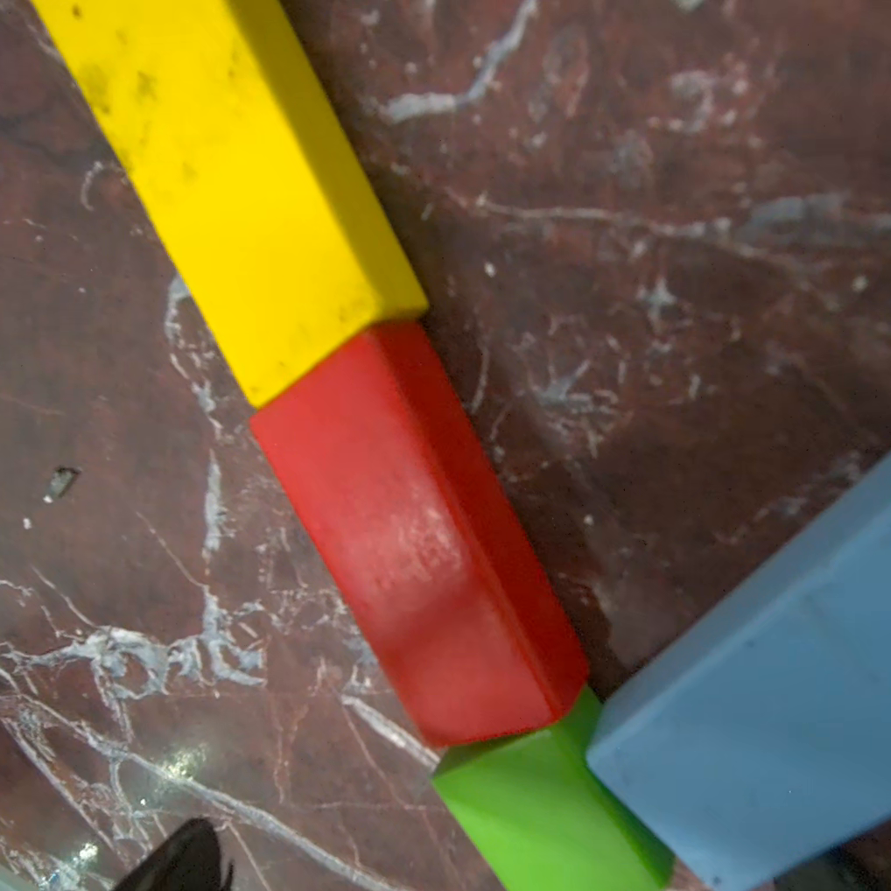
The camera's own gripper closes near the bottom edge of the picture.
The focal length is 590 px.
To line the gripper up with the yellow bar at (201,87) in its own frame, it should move 4.1 centimeters to the left and 10.0 centimeters up.
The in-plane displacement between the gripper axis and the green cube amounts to 1.1 centimeters to the right and 0.0 centimeters up.
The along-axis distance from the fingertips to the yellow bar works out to 3.2 centimeters.
